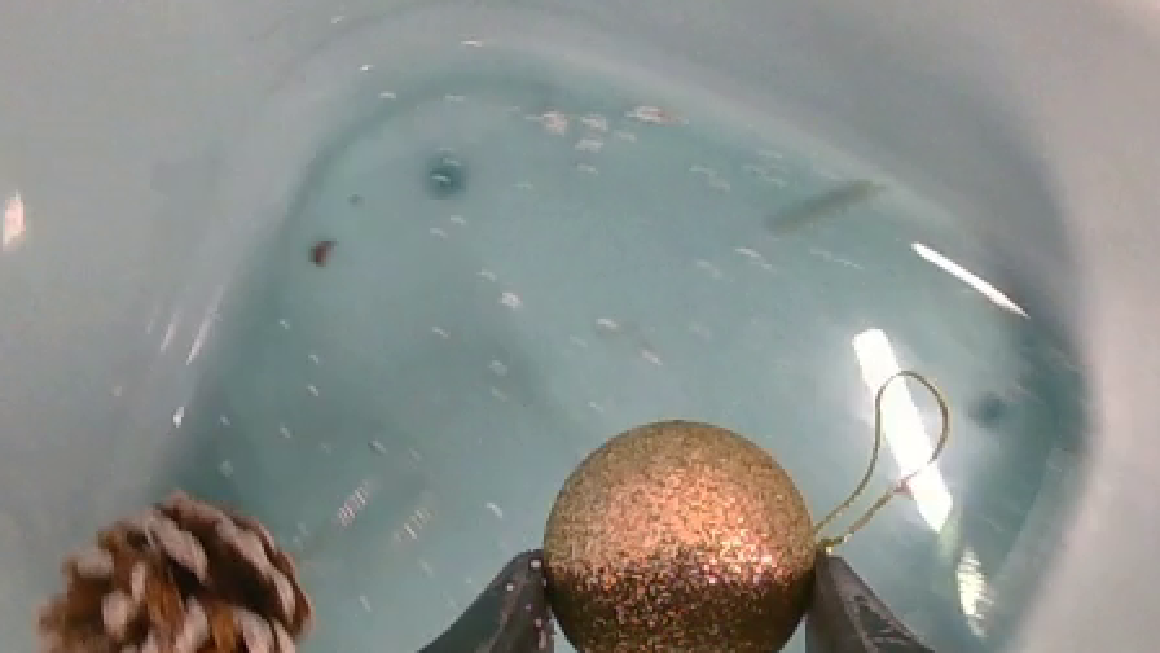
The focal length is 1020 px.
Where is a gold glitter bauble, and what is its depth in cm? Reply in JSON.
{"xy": [679, 548], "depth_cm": 12.8}
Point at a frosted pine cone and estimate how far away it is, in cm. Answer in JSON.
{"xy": [172, 625], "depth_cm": 16.9}
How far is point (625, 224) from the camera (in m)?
0.205
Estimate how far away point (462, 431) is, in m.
0.207
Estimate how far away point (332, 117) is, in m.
0.187
